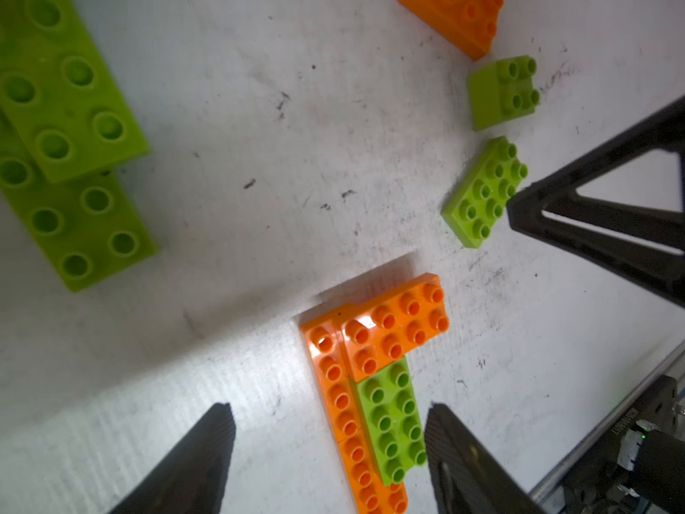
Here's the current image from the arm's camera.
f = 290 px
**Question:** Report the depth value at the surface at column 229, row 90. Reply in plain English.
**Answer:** Around 12.3 centimetres.

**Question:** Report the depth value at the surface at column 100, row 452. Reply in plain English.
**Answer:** Around 11.5 centimetres.

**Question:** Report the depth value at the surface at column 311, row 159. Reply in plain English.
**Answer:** Around 14.2 centimetres.

